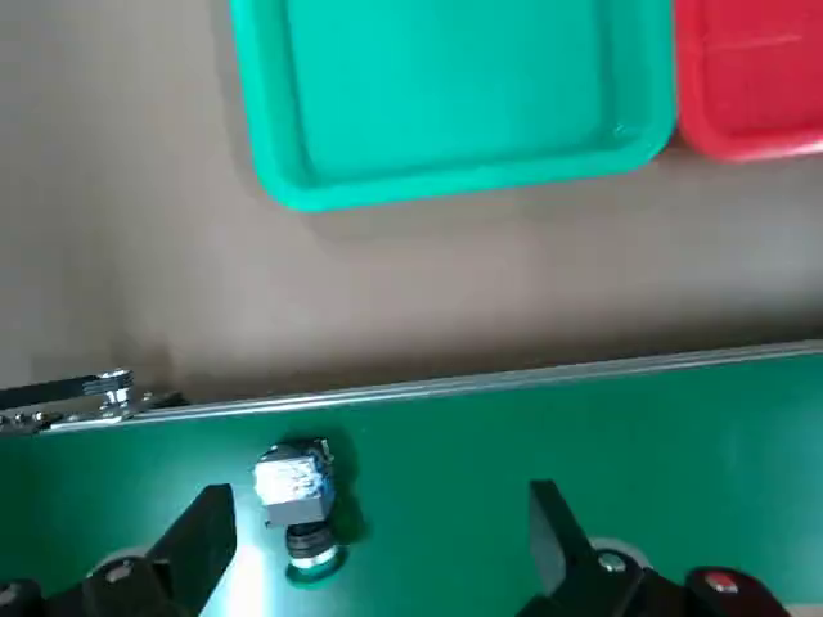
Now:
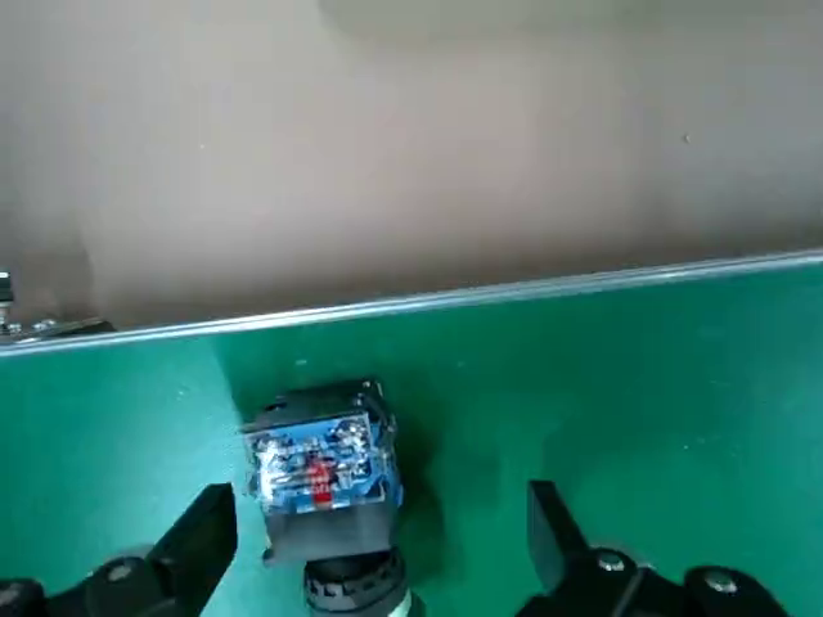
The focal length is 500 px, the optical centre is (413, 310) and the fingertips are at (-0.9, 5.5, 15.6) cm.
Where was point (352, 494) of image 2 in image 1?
[305, 494]
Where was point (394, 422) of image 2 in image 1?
[331, 460]
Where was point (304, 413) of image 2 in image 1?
[284, 456]
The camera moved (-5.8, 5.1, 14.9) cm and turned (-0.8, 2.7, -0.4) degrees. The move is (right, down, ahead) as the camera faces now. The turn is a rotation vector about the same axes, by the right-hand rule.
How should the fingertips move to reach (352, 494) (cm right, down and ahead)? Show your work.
Same point in image 1: (305, 494)
Lens distortion: small
With the camera's turn undone = (305, 494) rotated by (0.8, -2.7, 0.4) degrees = (279, 487)
Parallax in x = 279 − 352 = -73 px
Pixels from centre = 279 − 413 = -134 px
Depth = (focal length × move right − pixels from centre × move ahead) ÷ parallax = (500 × (-5.8) − (-134) × 14.9) ÷ (-73) = (-2900 − (-1996.6)) ÷ (-73) = -903.4 ÷ (-73) = 12.4 cm
Right of the camera = (x − centre x) × depth ÷ focal length = (352 − 413) × 12.4 ÷ 500 = -1.5 cm
Down from the camera = (y − centre y) × depth ÷ focal length = (494 − 310) × 12.4 ÷ 500 = 4.6 cm
From the fingertips = (right, down, depth) − fingertips = (-1.5, 4.6, 12.4) − (-0.9, 5.5, 15.6) = (-0.6, -0.9, -3.2) cm
Would the fingertips close on that exact spot? maybe
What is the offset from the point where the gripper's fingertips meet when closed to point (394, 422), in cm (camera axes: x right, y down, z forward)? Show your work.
Same point in image 1: (331, 460)
Lens distortion: small
With the camera's turn undone = (331, 460) rotated by (0.8, -2.7, 0.4) degrees = (306, 453)
Parallax in x = 306 − 394 = -88 px
Pixels from centre = 306 − 413 = -107 px
Depth = (focal length × move right − pixels from centre × move ahead) ÷ parallax = (500 × (-5.8) − (-107) × 14.9) ÷ (-88) = (-2900 − (-1594.3)) ÷ (-88) = -1305.7 ÷ (-88) = 14.8 cm
Right of the camera = (x − centre x) × depth ÷ focal length = (394 − 413) × 14.8 ÷ 500 = -0.6 cm
Down from the camera = (y − centre y) × depth ÷ focal length = (422 − 310) × 14.8 ÷ 500 = 3.3 cm
From the fingertips = (right, down, depth) − fingertips = (-0.6, 3.3, 14.8) − (-0.9, 5.5, 15.6) = (0.3, -2.2, -0.8) cm
Would the fingertips close on that exact spot? no
